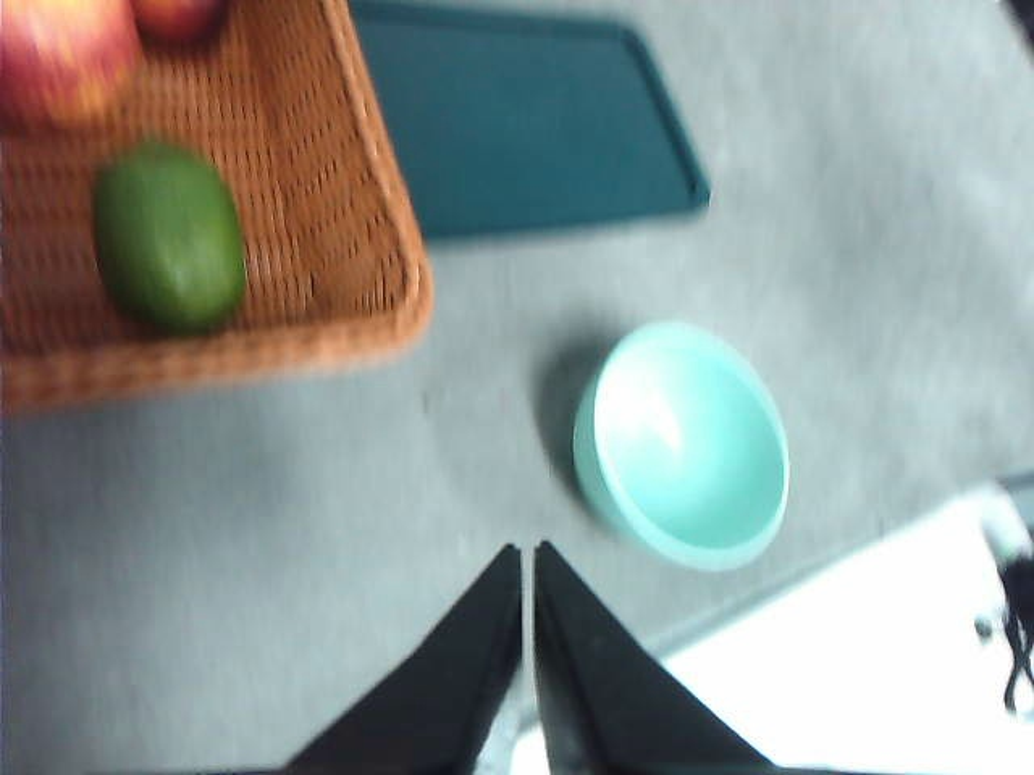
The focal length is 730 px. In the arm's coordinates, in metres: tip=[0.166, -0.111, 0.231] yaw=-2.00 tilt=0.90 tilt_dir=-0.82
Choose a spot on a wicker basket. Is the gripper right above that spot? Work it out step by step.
Wicker basket: at (348, 212)
Going straight down, the gripper lands at: (302, 673)
Error right in the picture ≈ -0.014 m, ignoring height (the point only appears right of the landing spot because of the viewpoint)
Error up in the picture ≈ 0.189 m
Picture right, in the arm's axes = (cos(yaw), sin(yaw)) = (cos(-2.00), sin(-2.00)) = (-0.416, -0.909)
Picture up, in the arm's axes = (-sin(yaw), cos(yaw)) = (0.909, -0.416)
Move = error right × picture right + error up × picture up = -0.014 × (-0.416, -0.909) + 0.189 × (0.909, -0.416) = (0.178, -0.066) m
Goal = tip + move = (0.166, -0.111) + (0.178, -0.066) = (0.344, -0.177) m
Distance to move = √(0.178² + (-0.066)²) = 0.190 m
Lined up (within 0.02 m)? 0.190 ≥ 0.02, so no
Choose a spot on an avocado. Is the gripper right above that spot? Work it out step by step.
Avocado: at (170, 241)
Going straight down, the gripper lands at: (302, 673)
Error right in the picture ≈ -0.077 m
Error up in the picture ≈ 0.137 m
Picture right, in the arm's axes = (cos(yaw), sin(yaw)) = (cos(-2.00), sin(-2.00)) = (-0.416, -0.909)
Picture up, in the arm's axes = (-sin(yaw), cos(yaw)) = (0.909, -0.416)
Move = error right × picture right + error up × picture up = -0.077 × (-0.416, -0.909) + 0.137 × (0.909, -0.416) = (0.157, 0.013) m
Goal = tip + move = (0.166, -0.111) + (0.157, 0.013) = (0.323, -0.098) m
Distance to move = √(0.157² + 0.013²) = 0.158 m
Lined up (within 0.02 m)? 0.158 ≥ 0.02, so no
